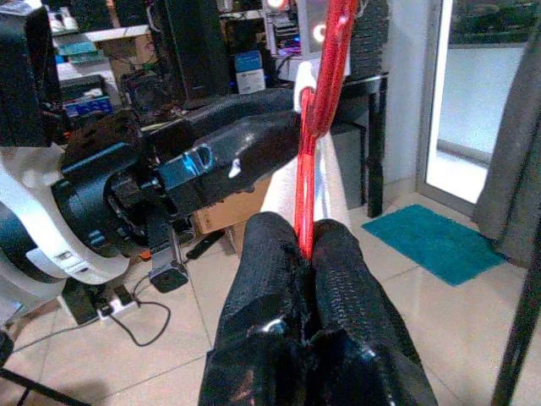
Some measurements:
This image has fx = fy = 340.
Operator: Does the point at 51,128 sit beyond the 2in mark from the camera? (yes/no)
Robot: yes
Operator: what depth is the point at 252,68 at
Answer in inches. Round it. Number only.
Robot: 44
Operator: Would you say the point at 342,280 sits under 1.4in away from the camera? (yes/no)
Robot: no
Operator: Could you estimate how far the point at 122,141 is from the camera (inches)? Round it. Number only.
Robot: 5
Operator: So how far away from us is the point at 91,382 in this picture (inches)? Round it. Number only.
Robot: 38
Operator: What distance separates the point at 252,68 from the point at 51,128 (inches)? Round it. Number only.
Robot: 42
Operator: How far are the point at 122,141 and the point at 91,382 from each other (inches)? Round it. Number only.
Robot: 43
Operator: The point at 243,125 — depth (inches)? Round it. Number only.
Robot: 5
